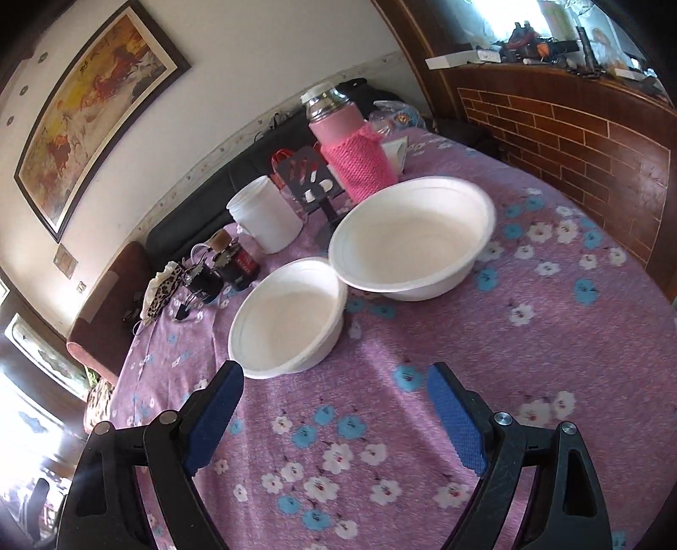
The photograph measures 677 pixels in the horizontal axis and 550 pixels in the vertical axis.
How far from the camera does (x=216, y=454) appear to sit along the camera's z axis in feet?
0.699

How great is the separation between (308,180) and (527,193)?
269mm

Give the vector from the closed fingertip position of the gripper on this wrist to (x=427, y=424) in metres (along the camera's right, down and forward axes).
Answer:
(0.062, 0.053, 0.022)

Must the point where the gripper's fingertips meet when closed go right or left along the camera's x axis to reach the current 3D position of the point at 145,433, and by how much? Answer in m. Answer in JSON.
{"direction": "left", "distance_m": 0.060}

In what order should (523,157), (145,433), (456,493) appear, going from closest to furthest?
(145,433) < (456,493) < (523,157)

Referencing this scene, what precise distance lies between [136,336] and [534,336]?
2.648 feet

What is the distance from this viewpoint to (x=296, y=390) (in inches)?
8.87

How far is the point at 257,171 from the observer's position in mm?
1278

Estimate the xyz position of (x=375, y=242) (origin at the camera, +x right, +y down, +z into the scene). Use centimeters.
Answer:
(4.4, -5.2, 26.6)

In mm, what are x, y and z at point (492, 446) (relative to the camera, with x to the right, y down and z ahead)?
(48, 47, 57)

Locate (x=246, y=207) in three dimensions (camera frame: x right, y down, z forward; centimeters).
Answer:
(-12.9, -12.4, 35.4)

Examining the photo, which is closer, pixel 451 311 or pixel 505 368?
pixel 505 368

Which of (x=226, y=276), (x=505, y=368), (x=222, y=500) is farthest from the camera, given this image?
(x=226, y=276)

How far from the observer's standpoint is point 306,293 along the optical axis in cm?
27.8

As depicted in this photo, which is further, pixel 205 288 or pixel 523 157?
pixel 523 157

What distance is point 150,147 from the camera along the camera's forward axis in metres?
1.196

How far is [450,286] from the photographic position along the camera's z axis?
192 millimetres

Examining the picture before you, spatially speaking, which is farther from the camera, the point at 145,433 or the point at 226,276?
the point at 226,276

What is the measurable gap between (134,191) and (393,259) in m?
1.958

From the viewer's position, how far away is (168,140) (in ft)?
3.977

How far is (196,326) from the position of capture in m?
0.406

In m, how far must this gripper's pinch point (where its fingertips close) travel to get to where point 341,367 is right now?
0.095

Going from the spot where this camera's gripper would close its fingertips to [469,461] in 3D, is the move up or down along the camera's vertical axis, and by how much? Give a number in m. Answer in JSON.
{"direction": "down", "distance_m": 0.018}

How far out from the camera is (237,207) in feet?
1.167

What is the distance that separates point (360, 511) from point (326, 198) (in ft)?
1.112

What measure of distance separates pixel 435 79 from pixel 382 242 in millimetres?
1372

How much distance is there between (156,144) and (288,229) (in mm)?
1609
